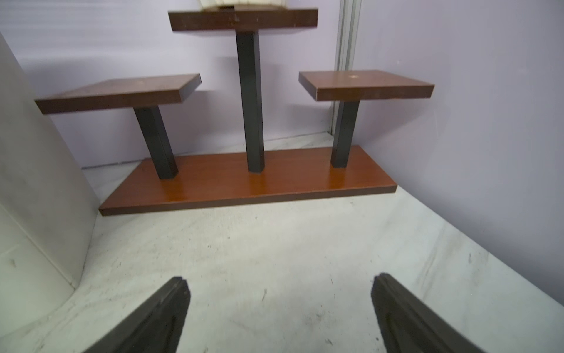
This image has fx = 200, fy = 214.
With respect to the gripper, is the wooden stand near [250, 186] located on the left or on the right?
left
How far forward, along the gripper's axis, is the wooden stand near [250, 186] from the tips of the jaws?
22.7 cm
